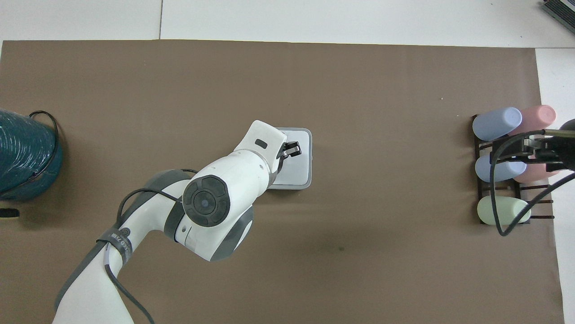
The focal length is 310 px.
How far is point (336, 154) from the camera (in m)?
0.89
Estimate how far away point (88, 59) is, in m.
0.93
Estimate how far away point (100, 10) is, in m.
0.95
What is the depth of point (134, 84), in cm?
90.3
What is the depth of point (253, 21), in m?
0.94
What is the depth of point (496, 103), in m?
0.90
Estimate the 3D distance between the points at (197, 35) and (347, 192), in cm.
64.4
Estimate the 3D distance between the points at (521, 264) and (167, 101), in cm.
109.7
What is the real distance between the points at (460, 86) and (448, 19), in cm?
21.7
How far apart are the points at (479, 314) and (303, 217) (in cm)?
53.8
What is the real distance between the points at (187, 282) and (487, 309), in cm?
81.0
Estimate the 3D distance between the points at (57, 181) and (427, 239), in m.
1.04
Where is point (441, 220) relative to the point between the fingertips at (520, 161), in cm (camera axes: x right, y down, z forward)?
4.3, 16.4, 34.7
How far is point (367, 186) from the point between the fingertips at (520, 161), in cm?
40.3
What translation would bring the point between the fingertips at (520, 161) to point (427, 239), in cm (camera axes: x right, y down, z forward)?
0.2, 21.6, 34.5
